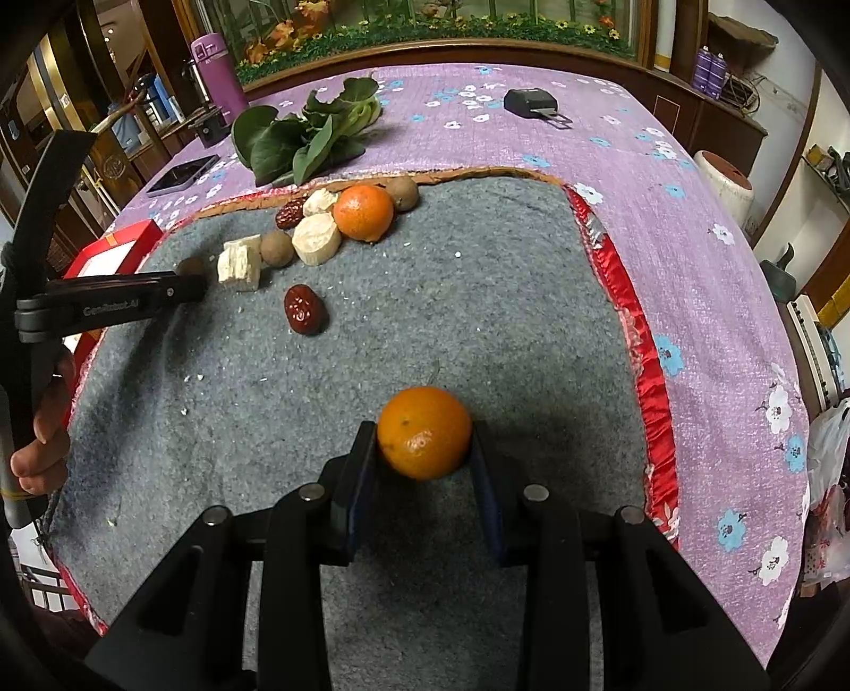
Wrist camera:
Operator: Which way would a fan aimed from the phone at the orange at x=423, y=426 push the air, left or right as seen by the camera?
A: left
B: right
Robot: B
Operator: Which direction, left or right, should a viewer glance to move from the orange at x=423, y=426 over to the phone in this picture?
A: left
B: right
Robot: A
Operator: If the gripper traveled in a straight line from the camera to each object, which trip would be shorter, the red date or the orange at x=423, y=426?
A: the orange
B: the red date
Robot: A
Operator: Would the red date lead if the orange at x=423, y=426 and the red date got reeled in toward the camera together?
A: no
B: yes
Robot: A
